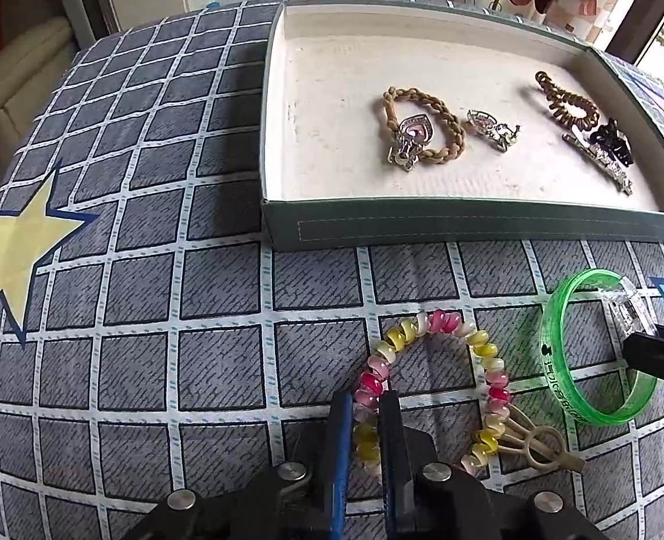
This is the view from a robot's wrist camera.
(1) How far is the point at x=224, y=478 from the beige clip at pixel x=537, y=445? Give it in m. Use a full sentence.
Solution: Taking depth into account, the point at x=224, y=478 and the beige clip at pixel x=537, y=445 are 0.129 m apart.
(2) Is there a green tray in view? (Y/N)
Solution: Y
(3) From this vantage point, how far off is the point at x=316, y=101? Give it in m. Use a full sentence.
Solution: The point at x=316, y=101 is at a depth of 0.206 m.
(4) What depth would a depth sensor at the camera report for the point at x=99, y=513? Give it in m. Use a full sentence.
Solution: The z-distance from the camera to the point at x=99, y=513 is 0.106 m.
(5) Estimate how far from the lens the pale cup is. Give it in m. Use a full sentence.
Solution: I'd need a view that shows the pale cup, and this one doesn't.
